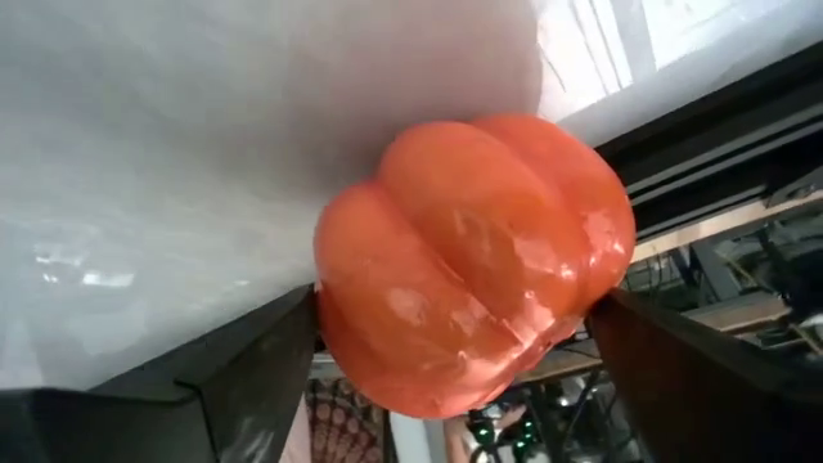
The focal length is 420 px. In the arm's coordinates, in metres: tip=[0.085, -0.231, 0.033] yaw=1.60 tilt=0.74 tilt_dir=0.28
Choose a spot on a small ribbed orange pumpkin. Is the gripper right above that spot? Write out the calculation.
Small ribbed orange pumpkin: pixel (476, 246)
Going straight down, the gripper lands at: (458, 307)
Offset right in the picture ≈ 0.003 m
Offset up in the picture ≈ 0.029 m
Picture right, in the arm's axes = (cos(yaw), sin(yaw)) = (cos(1.60), sin(1.60)) = (-0.029, 1.000)
Picture up, in the arm's axes = (-sin(yaw), cos(yaw)) = (-1.000, -0.029)
Move = offset right · picture right + offset up · picture up = 0.003 · (-0.029, 1.000) + 0.029 · (-1.000, -0.029) = (-0.029, 0.002) m
Target = tip + move = (0.085, -0.231) + (-0.029, 0.002) = (0.056, -0.229) m
Distance to move = √((-0.029)² + 0.002²) = 0.029 m
Lined up (within 0.02 m)? 0.029 ≥ 0.02, so no
